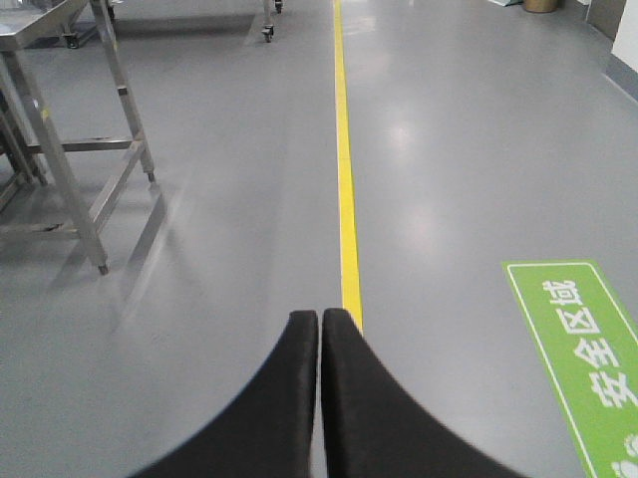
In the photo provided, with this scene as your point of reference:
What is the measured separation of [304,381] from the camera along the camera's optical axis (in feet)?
0.274

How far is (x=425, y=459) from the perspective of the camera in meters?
0.061

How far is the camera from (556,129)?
2270 mm

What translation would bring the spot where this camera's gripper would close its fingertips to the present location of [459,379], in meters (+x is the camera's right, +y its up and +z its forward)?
(0.356, -0.367, 1.133)

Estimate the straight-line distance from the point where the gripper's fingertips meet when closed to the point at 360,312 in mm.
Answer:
1353

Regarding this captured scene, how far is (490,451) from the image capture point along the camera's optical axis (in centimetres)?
110.5

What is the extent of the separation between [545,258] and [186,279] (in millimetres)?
1161

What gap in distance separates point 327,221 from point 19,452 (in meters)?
1.118

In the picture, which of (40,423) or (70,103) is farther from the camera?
(70,103)

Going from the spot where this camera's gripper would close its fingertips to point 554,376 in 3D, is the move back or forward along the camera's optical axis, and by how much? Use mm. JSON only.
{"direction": "forward", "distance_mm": 1129}

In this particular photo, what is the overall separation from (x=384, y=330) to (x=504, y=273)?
452mm

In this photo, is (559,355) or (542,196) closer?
(559,355)

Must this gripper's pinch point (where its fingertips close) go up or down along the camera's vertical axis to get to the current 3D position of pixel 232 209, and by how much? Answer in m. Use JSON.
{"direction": "up", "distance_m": 0.084}

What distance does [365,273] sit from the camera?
62.03 inches

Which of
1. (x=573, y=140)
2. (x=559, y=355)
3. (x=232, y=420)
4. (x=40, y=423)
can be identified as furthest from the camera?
(x=573, y=140)

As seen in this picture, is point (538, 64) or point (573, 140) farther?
point (538, 64)

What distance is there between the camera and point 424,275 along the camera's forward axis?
1556 millimetres

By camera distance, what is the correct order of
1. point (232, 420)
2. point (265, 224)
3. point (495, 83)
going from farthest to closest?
point (495, 83)
point (265, 224)
point (232, 420)

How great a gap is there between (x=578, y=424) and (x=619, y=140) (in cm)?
150.1

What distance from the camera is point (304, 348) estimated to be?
95mm

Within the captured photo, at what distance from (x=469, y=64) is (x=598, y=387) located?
223.1 cm

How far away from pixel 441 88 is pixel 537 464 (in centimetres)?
207.9

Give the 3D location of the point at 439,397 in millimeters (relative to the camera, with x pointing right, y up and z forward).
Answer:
(296, -429, 1215)

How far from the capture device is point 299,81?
9.464 feet

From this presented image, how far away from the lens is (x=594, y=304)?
1434 mm

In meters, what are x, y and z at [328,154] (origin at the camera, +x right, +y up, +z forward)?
(0.044, 0.308, 2.193)

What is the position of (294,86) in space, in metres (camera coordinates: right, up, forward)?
(-0.138, 0.794, 2.835)
